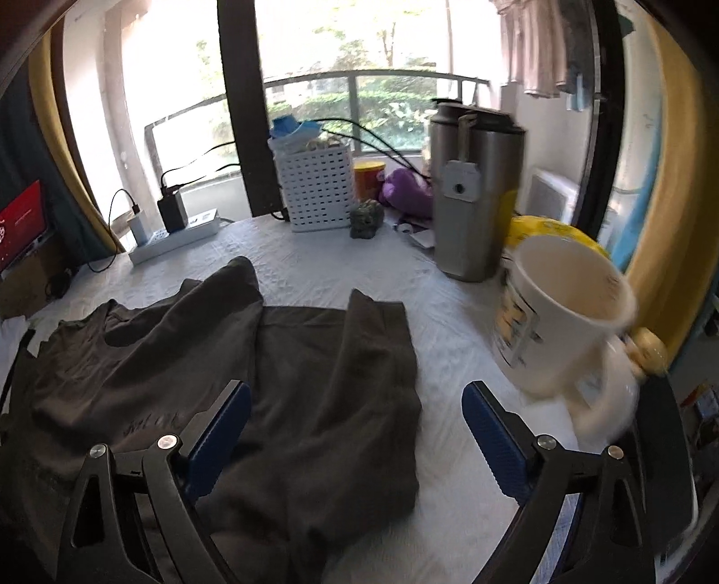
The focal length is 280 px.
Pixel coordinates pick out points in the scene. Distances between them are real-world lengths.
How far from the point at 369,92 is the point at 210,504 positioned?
2040 mm

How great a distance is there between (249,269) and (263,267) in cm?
5.6

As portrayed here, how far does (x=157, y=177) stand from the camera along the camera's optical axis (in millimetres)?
1551

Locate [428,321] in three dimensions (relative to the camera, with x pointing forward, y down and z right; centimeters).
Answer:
(22.7, 1.2, 6.0)

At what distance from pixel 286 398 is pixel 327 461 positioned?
55 mm

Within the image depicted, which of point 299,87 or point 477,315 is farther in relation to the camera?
point 299,87

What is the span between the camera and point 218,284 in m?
0.249

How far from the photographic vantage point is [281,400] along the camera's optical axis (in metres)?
0.176

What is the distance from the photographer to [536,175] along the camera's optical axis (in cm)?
158.0

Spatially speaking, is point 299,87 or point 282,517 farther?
point 299,87

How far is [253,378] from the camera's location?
0.189 metres

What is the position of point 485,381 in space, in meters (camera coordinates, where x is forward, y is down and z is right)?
(0.179, 0.053, 0.093)

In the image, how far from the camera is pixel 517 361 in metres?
0.162

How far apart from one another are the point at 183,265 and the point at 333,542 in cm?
40.2

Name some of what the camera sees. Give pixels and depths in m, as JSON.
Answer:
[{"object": "white mug", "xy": [562, 324], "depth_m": 0.121}, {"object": "white perforated basket", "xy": [315, 189], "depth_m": 0.335}, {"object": "bare cover", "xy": [450, 342], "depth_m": 0.209}, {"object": "steel thermos", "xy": [472, 198], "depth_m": 0.187}]

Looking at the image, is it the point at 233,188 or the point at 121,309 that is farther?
the point at 233,188

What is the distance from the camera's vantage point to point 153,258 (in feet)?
1.285

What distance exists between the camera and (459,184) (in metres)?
0.184
